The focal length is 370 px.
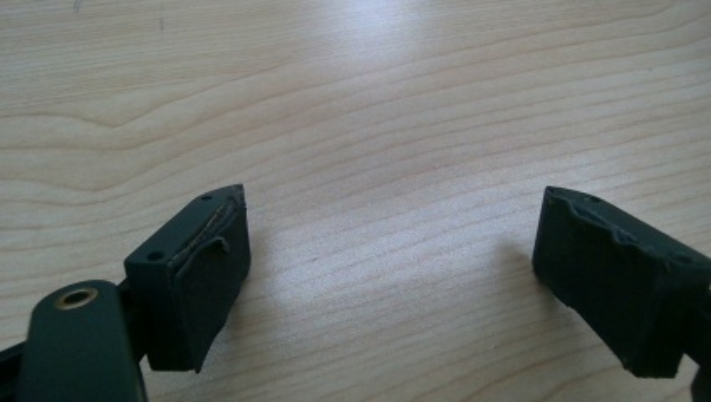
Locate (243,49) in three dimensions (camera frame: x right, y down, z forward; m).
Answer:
(-0.042, -0.058, 0.137)

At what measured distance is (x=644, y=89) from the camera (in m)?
0.13

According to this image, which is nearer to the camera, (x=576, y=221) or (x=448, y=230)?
(x=576, y=221)

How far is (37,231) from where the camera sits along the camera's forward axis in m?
0.10

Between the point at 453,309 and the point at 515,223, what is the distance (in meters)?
0.03

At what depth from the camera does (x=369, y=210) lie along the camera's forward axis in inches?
4.24

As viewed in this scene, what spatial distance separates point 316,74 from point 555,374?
117 mm

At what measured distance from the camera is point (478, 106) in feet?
0.41

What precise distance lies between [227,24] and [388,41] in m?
0.06

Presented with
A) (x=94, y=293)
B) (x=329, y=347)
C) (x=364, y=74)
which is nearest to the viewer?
(x=94, y=293)

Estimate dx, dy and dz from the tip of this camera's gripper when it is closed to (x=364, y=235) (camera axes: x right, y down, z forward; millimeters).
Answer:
(-7, 2, -9)

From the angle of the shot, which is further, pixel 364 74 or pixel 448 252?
pixel 364 74

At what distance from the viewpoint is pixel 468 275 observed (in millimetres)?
99

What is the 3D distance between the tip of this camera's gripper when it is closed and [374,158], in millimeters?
21

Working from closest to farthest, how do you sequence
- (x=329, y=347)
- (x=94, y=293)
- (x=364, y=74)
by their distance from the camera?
1. (x=94, y=293)
2. (x=329, y=347)
3. (x=364, y=74)

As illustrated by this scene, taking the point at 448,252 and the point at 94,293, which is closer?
the point at 94,293

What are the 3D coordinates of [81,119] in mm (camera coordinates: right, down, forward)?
(-93, -28, 123)

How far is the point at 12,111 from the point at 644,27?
0.24m

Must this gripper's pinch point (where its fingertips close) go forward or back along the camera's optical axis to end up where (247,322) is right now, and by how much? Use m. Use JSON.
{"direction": "back", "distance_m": 0.020}

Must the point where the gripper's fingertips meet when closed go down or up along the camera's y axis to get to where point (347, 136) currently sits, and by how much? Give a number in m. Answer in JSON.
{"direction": "up", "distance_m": 0.029}

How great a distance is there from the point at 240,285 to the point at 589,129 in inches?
4.69

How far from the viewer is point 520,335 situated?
92mm

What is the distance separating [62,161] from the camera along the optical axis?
11.5cm

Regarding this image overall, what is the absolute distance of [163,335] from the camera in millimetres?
63

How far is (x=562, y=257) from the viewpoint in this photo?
0.07m

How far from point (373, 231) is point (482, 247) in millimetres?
31

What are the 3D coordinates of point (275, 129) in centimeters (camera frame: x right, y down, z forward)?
(-2.6, -2.4, 12.1)
